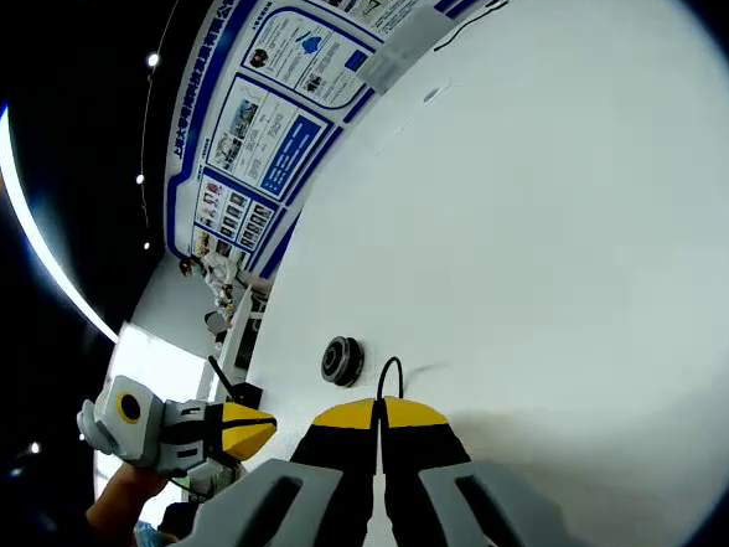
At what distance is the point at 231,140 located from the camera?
7.104 feet

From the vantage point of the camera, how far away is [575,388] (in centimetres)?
7.2

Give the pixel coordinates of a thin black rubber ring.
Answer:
(389, 378)

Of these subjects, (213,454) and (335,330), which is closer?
(213,454)

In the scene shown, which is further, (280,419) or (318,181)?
(318,181)

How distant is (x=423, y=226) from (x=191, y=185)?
11.137ft

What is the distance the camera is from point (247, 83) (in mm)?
1685

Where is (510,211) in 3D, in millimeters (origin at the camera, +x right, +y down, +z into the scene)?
(91, -39, 144)

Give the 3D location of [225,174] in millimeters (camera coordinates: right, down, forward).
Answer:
(-1569, -1100, 2492)

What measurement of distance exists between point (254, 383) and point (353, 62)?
85.85 inches

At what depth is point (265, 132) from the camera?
6.931ft

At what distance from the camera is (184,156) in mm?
2263

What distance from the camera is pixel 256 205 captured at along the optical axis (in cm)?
285.6

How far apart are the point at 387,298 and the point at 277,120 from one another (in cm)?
243.5

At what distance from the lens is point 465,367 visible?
0.415ft

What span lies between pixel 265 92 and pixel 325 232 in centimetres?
210.6

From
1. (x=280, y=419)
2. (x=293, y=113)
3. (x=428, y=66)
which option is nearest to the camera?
(x=280, y=419)

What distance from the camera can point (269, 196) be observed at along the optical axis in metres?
2.764
